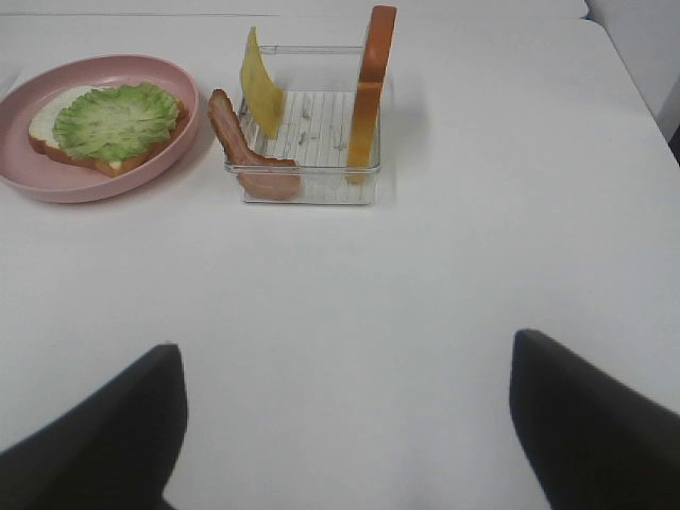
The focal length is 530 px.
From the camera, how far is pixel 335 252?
1.453 ft

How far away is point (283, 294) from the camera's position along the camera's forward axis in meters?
0.42

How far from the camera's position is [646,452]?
0.235ft

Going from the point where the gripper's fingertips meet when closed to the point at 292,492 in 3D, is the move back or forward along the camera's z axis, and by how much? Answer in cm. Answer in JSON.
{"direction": "forward", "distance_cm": 20.6}

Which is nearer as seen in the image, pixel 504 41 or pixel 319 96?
pixel 319 96

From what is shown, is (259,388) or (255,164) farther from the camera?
(255,164)

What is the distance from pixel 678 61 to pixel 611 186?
13.8 cm

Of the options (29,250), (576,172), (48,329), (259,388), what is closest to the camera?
(259,388)

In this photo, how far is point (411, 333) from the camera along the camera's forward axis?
1.289 feet

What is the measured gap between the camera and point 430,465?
1.096ft

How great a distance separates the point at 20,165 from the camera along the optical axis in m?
0.51

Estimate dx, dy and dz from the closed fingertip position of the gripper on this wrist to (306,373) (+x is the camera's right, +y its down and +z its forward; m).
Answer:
(-0.024, 0.066, 0.254)

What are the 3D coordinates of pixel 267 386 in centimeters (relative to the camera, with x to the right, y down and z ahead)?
(-5.0, 10.4, 36.9)

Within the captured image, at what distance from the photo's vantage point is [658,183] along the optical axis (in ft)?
1.60

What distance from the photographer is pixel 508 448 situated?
340 mm

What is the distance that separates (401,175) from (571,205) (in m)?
0.15

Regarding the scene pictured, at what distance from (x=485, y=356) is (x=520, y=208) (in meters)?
0.15

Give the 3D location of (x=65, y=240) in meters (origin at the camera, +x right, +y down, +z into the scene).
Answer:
(-0.233, 0.004, 0.454)

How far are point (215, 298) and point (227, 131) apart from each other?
0.14m

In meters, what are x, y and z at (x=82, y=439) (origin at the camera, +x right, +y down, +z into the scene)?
(-0.037, 0.030, 0.078)

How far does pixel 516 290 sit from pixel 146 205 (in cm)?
32.6

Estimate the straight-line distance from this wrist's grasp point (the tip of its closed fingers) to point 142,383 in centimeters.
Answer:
4.3

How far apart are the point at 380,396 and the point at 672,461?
0.31 m

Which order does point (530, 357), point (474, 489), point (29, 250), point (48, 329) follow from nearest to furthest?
1. point (530, 357)
2. point (474, 489)
3. point (48, 329)
4. point (29, 250)

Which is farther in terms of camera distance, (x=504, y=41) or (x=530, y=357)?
(x=504, y=41)

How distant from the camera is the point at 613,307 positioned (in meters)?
0.41

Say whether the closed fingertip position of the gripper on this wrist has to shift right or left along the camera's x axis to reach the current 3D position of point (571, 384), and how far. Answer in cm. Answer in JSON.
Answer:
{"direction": "right", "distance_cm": 4.0}
